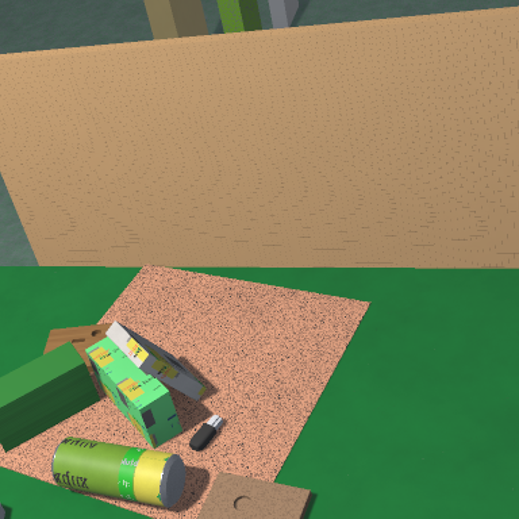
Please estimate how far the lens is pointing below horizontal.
37°

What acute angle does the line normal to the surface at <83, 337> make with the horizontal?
87°

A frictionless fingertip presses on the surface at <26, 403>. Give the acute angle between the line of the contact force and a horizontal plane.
1°

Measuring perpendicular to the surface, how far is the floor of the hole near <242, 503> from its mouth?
0.4cm

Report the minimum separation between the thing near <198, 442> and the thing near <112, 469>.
3.4cm

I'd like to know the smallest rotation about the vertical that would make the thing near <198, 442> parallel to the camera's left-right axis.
56°

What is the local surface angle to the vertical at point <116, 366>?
90°

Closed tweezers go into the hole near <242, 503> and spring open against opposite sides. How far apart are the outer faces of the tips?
1.9cm

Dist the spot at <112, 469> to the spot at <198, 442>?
10.2cm

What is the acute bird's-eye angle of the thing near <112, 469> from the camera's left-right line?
18°

